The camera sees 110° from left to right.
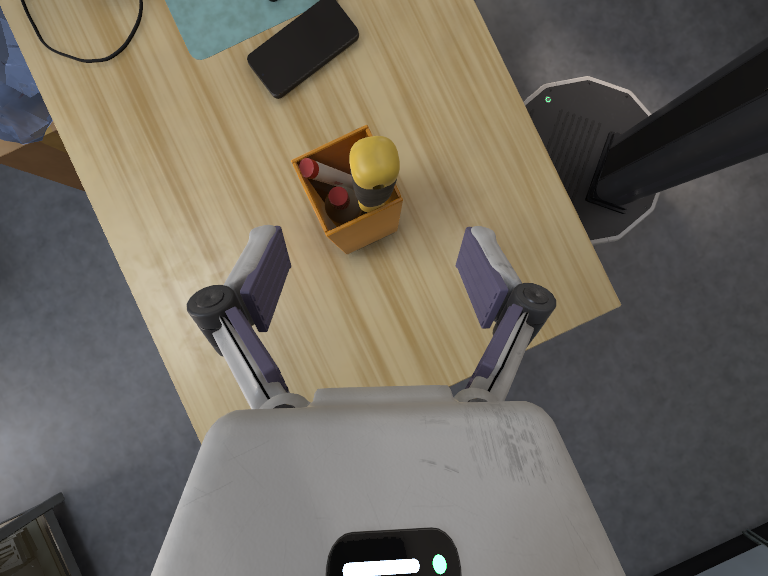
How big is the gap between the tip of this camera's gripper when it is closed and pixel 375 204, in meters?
0.106

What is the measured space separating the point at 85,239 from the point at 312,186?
57.46 inches

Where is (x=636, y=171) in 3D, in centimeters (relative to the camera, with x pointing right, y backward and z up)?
(67.6, -72.9, 31.2)

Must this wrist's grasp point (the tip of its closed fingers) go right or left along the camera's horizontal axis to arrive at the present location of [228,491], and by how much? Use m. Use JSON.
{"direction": "left", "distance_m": 0.021}

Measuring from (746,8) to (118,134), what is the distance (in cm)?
226.1

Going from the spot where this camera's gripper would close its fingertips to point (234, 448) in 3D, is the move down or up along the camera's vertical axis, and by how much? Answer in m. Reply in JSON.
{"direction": "down", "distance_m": 0.047}

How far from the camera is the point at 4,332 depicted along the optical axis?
1153 millimetres

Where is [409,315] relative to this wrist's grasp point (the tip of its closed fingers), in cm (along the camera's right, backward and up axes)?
(4.0, -24.8, -5.7)

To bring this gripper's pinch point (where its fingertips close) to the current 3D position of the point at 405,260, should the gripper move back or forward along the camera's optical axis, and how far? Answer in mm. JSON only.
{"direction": "forward", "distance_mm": 249}

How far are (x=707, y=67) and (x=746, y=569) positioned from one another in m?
1.976

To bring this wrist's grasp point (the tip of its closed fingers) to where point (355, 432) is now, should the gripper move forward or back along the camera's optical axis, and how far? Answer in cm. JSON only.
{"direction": "back", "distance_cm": 8.4}

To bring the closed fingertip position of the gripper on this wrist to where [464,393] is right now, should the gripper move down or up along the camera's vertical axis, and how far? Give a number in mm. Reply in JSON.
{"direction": "down", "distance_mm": 46}

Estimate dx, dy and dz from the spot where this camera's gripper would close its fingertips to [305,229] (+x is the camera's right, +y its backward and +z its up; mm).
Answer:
(-107, -250, 64)

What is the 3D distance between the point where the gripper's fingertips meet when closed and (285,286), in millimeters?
284

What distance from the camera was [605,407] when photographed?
1.132m

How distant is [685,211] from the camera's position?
3.734 ft

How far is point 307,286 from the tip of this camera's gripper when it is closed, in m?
0.271

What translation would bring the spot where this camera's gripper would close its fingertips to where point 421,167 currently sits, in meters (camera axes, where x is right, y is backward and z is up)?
(0.057, -0.250, 0.152)

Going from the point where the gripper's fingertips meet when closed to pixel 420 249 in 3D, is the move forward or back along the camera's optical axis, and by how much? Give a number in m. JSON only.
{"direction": "forward", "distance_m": 0.249}

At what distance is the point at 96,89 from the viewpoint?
0.390 metres
